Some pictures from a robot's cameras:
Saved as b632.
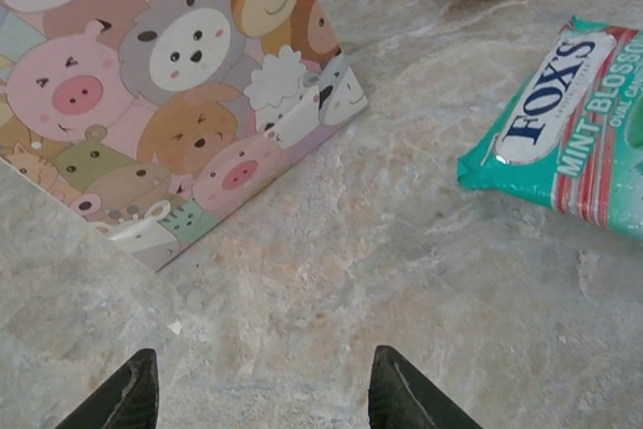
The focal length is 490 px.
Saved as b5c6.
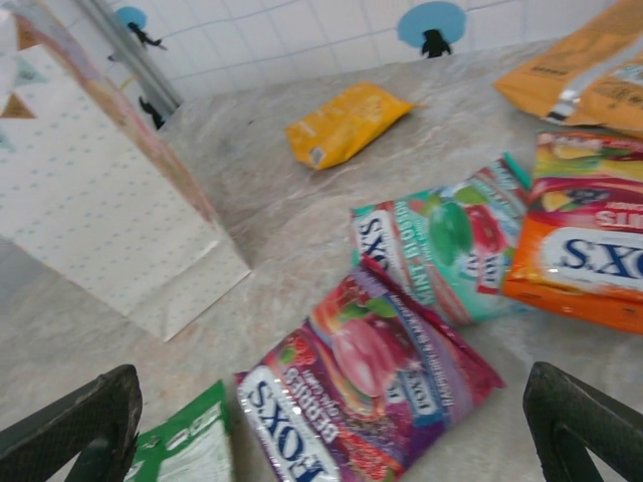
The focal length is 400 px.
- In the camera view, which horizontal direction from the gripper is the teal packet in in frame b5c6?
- Right
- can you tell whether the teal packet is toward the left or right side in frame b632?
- Right
